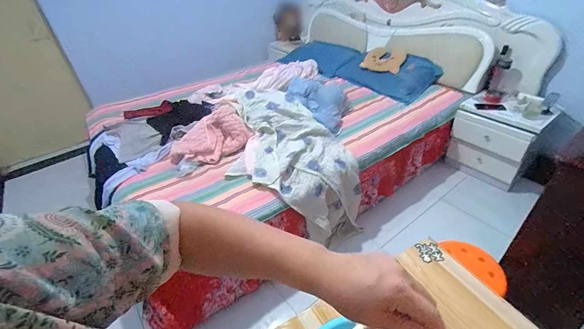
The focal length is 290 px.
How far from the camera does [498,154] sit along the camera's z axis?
6.135 feet

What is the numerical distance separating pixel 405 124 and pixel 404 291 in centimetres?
163.3

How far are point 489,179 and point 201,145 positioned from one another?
185.6cm

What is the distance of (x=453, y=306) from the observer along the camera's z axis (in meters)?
0.863

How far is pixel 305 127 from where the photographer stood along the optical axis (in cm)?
153.1

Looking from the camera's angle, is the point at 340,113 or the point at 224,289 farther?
the point at 340,113

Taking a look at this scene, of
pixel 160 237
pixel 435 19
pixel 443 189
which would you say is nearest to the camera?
pixel 160 237

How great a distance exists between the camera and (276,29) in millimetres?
2599

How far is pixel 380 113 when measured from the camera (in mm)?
1861

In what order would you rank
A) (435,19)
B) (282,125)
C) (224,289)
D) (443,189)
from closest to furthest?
(224,289)
(282,125)
(443,189)
(435,19)

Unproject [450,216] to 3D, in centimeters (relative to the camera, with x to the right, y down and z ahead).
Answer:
(98.6, 32.0, 179.2)

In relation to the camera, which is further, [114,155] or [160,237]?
[114,155]

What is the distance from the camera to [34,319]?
185 millimetres

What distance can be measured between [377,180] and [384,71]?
916 mm

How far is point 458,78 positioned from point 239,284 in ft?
6.411

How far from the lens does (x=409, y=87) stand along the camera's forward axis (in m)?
2.068

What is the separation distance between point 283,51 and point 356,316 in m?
2.798

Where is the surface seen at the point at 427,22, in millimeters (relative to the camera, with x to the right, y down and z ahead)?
(1055, -1103, 2250)

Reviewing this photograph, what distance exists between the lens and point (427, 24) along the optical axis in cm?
225.0

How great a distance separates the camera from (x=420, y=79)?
2.070 m

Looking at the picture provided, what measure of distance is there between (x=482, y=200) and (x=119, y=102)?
8.397ft

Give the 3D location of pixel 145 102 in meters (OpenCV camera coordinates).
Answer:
(-1.114, -0.471, 2.192)

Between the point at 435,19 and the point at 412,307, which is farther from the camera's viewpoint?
the point at 435,19
